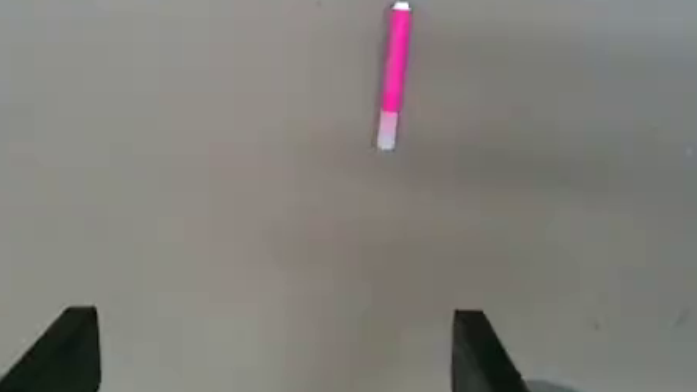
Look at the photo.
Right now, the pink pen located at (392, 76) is 15.7 in from the gripper tips.
